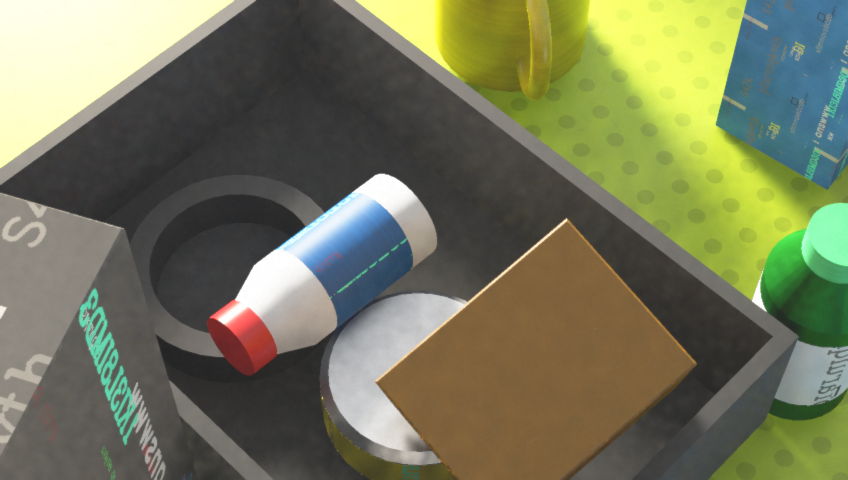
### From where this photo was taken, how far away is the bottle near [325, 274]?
roughly 66.1 centimeters

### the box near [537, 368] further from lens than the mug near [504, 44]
no

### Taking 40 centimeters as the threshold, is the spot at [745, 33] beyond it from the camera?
yes

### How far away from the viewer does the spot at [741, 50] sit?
roughly 73.7 centimeters

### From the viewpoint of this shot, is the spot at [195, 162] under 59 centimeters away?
no

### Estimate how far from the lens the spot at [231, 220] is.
roughly 75.2 centimeters

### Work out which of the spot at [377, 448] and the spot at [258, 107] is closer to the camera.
the spot at [377, 448]

